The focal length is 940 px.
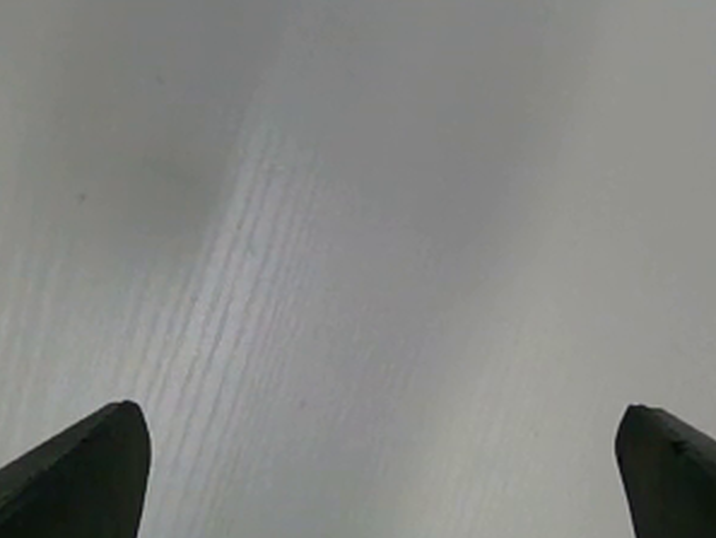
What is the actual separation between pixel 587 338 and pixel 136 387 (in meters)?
0.157

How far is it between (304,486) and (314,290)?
0.066 metres

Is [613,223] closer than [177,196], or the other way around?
[177,196]

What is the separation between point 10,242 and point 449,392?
0.148 metres

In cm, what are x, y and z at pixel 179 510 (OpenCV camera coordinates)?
(-5.6, 7.7, 29.7)

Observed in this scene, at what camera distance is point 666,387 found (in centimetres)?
35.0

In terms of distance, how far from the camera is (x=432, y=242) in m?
0.308

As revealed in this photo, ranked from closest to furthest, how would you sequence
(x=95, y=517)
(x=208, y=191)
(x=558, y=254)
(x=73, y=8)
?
(x=95, y=517) < (x=73, y=8) < (x=208, y=191) < (x=558, y=254)

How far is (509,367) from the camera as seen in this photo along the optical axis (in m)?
0.327

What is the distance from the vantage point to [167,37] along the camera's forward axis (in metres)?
0.270

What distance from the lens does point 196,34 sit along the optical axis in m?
0.273

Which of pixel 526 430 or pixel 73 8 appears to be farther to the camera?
pixel 526 430

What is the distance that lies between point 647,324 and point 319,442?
0.129m

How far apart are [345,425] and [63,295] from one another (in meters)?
0.099

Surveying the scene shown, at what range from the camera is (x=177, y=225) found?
281 mm

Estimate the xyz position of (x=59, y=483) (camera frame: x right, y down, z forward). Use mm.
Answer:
(-35, 25, 110)

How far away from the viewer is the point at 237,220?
0.940 ft

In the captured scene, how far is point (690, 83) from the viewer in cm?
32.9

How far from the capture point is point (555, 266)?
1.067 feet

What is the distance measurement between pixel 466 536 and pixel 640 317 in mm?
102

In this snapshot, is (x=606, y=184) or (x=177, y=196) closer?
(x=177, y=196)

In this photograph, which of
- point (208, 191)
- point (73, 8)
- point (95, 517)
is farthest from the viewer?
point (208, 191)

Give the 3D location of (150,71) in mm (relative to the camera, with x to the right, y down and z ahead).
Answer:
(-58, -56, 271)
